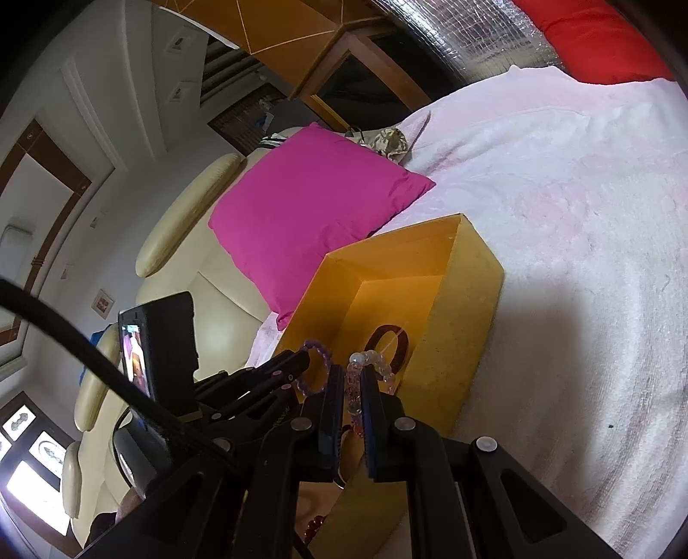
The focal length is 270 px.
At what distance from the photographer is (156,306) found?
0.093 metres

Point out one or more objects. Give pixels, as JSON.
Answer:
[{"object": "pale pink bead bracelet", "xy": [379, 366]}]

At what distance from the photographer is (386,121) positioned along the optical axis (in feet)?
2.540

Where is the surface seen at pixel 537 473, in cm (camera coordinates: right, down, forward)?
(9.7, 8.8, 8.8)

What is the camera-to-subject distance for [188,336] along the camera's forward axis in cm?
10.4

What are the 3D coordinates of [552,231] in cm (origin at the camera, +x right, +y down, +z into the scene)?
(17.0, -5.9, 16.6)

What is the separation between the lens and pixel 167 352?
9.6cm

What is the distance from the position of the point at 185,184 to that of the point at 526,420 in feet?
15.108

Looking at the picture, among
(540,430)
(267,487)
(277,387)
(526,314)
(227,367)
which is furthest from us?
(227,367)

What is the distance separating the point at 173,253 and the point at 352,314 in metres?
0.671

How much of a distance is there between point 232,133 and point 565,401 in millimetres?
5000

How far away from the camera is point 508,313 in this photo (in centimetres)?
16.4

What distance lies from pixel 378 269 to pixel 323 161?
0.313 metres

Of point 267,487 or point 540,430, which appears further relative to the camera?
point 540,430

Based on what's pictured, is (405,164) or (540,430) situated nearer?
(540,430)

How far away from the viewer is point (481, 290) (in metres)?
0.154

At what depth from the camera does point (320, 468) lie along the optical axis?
0.066m

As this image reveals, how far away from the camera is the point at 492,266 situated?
16.3 cm
